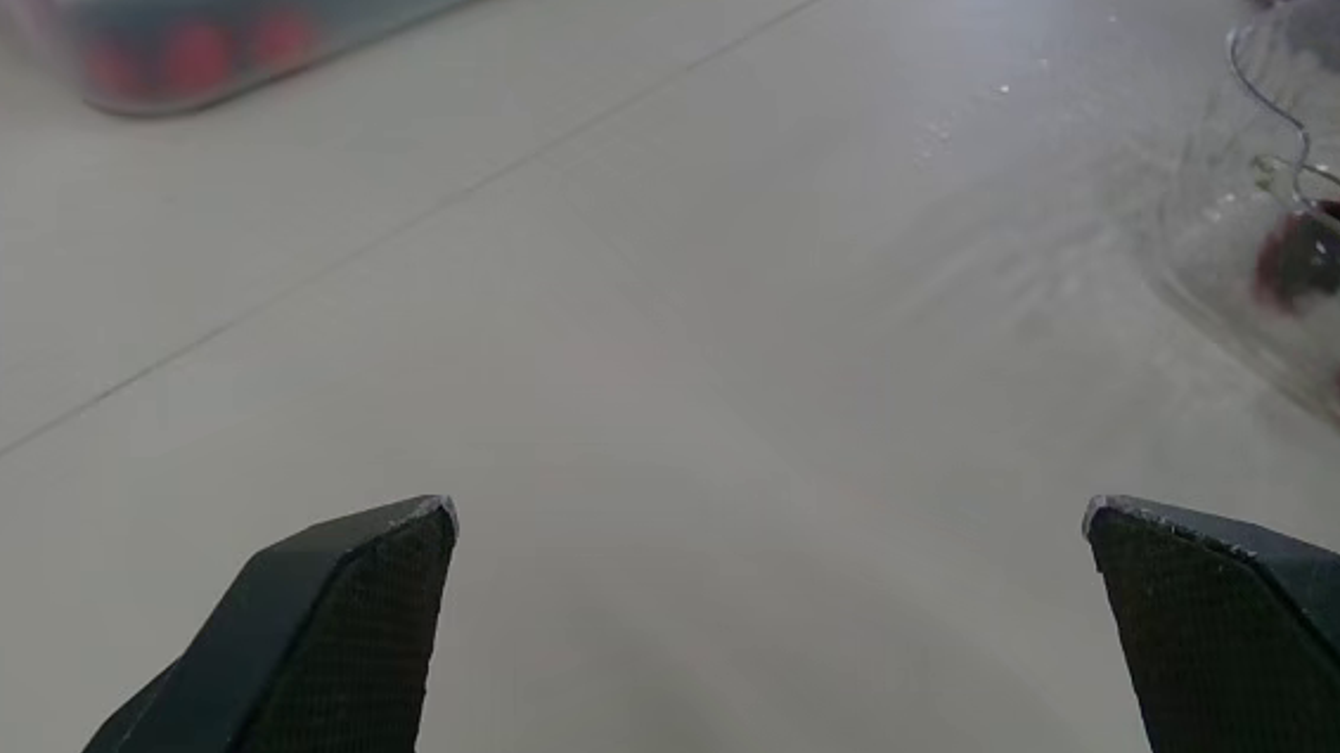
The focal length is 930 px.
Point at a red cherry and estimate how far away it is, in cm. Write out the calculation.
Position in the image: (195, 53)
Edges: (197, 20), (197, 95)
Span in pixels = 95 - 20 = 75 px
True span ≈ 2.7 cm
Distance from the camera = focal length · true span / span in pixels = 930 · 2.7 / 75 = 33.5 cm
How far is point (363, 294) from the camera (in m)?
0.304
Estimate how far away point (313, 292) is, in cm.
30.4
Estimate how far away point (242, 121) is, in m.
0.361
